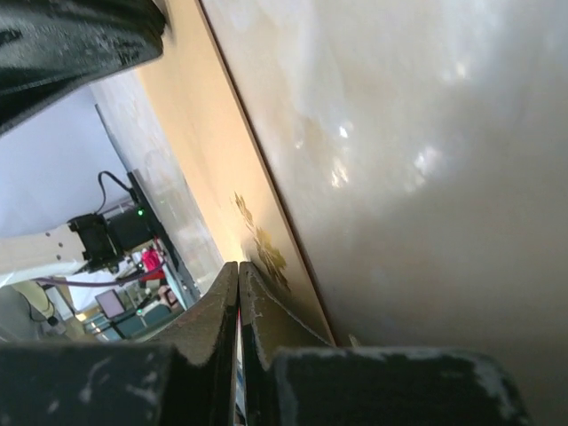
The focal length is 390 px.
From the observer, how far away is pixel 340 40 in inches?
1.99

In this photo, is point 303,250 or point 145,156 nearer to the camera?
point 303,250

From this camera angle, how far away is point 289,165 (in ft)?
0.267

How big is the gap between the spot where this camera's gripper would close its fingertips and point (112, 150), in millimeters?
820

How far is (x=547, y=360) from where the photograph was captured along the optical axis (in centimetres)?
4.5

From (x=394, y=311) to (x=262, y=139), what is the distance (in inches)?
1.80

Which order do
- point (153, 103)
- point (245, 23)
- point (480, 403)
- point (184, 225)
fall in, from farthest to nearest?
point (184, 225) > point (153, 103) > point (245, 23) > point (480, 403)

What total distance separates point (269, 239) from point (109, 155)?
86.2 centimetres

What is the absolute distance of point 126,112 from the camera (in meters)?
0.310

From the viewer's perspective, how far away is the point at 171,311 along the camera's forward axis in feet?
11.021

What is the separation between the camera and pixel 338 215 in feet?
0.237

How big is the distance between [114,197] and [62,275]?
0.441 meters

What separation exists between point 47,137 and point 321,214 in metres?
0.842

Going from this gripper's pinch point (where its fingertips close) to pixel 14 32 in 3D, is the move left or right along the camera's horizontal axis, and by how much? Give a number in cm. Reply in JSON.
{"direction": "left", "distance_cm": 5.0}

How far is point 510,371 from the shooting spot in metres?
0.051

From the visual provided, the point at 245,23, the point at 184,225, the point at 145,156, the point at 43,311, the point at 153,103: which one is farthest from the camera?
the point at 43,311

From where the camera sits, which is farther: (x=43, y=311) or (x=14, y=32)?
(x=43, y=311)

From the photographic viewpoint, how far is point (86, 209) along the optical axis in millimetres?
919

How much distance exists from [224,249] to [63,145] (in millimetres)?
755

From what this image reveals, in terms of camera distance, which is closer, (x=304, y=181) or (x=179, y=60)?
(x=304, y=181)

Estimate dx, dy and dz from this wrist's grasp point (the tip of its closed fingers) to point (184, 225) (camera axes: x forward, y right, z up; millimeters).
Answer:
(155, -63, 11)

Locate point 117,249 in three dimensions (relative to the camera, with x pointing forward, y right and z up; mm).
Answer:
(594, -268, -59)

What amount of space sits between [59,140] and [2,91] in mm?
765

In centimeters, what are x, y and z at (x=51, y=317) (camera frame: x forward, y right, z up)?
(96.5, -62.2, -27.8)

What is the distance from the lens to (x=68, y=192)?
85.6cm

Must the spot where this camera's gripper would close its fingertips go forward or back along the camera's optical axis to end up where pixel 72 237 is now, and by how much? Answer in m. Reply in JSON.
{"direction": "forward", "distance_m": 0.390}

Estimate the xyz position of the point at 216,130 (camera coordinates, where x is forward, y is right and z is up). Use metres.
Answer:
(0.112, -0.020, 0.024)
